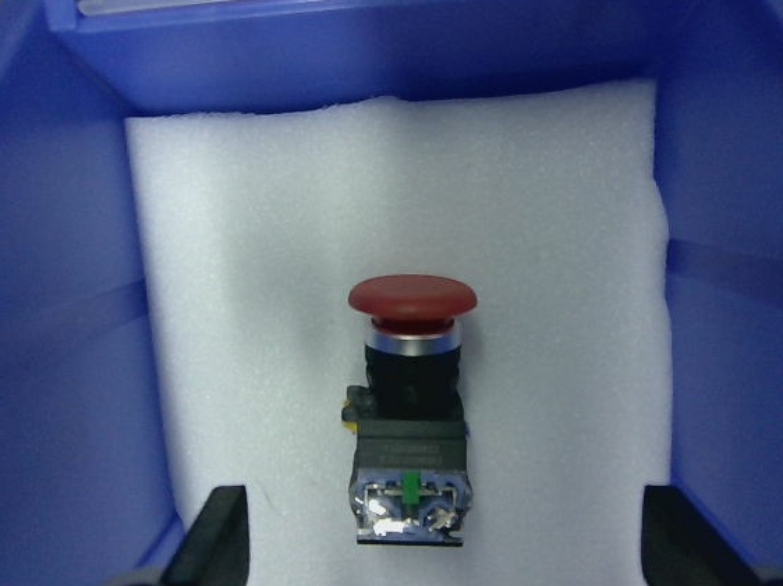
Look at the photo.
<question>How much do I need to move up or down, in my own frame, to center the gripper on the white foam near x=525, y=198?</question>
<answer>Offset is 7.4 cm up.</answer>
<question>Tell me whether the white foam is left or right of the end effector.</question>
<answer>Right, no doubt.</answer>
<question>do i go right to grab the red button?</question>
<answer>No</answer>
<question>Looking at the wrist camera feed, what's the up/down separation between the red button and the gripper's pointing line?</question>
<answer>4.5 cm up.</answer>
